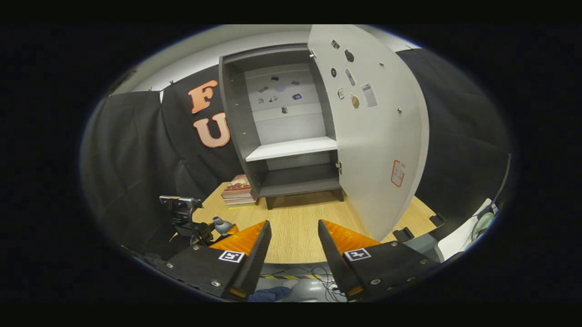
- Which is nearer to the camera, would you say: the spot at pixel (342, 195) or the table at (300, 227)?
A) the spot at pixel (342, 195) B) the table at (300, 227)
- B
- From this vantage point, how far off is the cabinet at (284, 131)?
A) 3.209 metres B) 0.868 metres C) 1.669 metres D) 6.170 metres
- B
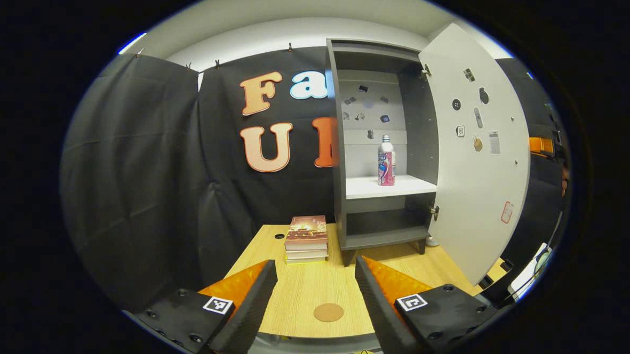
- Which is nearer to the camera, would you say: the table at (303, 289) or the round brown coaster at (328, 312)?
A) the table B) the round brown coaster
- B
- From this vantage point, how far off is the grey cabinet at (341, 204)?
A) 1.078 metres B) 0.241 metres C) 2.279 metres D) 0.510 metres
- D
